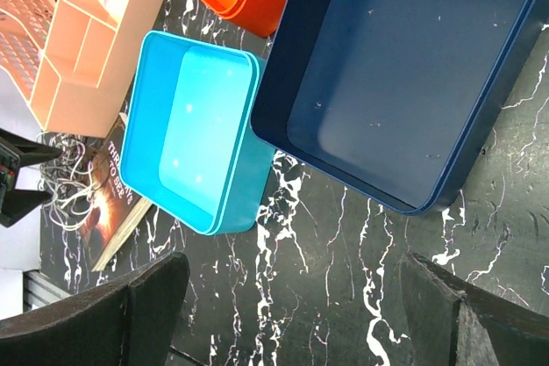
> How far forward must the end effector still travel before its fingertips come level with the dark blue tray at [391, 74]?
approx. 21.8cm
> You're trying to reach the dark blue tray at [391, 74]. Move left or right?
right
